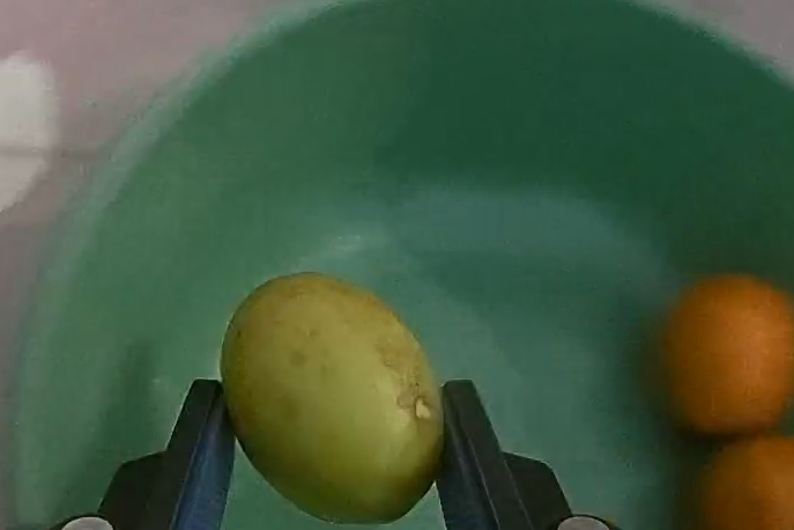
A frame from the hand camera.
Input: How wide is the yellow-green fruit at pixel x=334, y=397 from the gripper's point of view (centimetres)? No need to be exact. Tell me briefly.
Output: Maybe 3 cm.
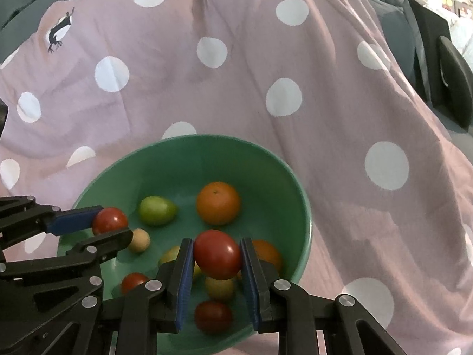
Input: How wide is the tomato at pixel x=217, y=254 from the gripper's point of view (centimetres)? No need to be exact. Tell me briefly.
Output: Maybe 2 cm.
